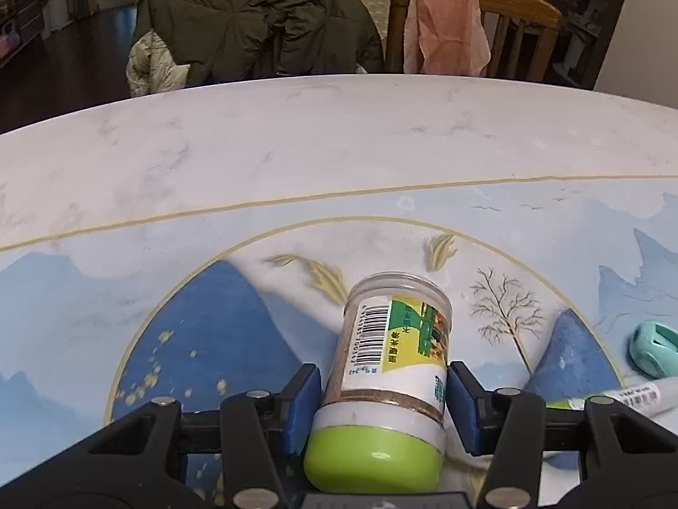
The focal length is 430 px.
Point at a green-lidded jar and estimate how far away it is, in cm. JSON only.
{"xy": [375, 438], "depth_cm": 11.6}
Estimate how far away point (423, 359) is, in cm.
13.8
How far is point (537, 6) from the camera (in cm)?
86.0
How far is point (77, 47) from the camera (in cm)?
235.7
